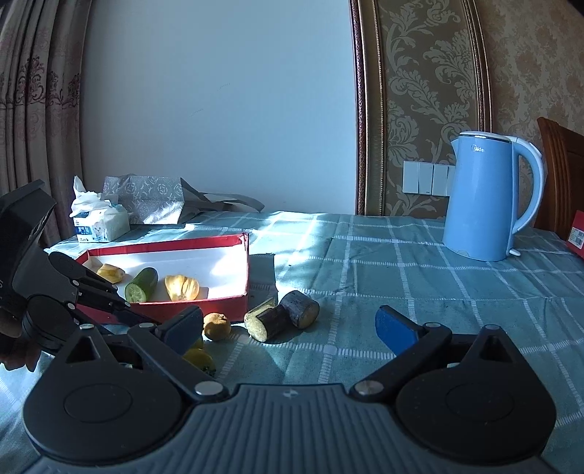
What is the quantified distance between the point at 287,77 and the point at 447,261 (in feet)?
2.26

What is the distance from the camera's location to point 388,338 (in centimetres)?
10.8

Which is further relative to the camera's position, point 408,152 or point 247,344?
point 408,152

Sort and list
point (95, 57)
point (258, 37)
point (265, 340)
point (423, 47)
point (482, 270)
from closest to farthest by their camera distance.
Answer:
point (265, 340) → point (482, 270) → point (423, 47) → point (258, 37) → point (95, 57)

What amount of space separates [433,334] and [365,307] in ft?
0.80

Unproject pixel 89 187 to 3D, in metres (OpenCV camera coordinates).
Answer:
(-0.986, -0.275, 1.069)

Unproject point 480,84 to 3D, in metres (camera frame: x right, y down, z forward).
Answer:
(0.545, -0.452, 0.537)

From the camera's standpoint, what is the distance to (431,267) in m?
0.40

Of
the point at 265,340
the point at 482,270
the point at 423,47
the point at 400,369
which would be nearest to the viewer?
the point at 400,369

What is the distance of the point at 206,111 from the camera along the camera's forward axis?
0.83 m

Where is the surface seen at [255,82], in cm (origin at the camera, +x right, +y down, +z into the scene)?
(-10.9, -51.4, 76.4)

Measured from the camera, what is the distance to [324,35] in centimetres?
65.1

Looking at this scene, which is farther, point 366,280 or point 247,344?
point 366,280

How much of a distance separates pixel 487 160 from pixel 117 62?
53.43 inches

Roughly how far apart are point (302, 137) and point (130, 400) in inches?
32.73

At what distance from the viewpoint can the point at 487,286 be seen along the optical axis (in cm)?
32.9

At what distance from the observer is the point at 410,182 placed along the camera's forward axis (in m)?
0.69

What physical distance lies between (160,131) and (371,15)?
2.725ft

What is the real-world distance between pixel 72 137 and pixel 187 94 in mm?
683

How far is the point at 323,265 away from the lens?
42.4 cm

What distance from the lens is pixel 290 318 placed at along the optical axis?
27.2 centimetres

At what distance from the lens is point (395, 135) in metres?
0.66

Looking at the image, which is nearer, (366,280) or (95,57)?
(366,280)
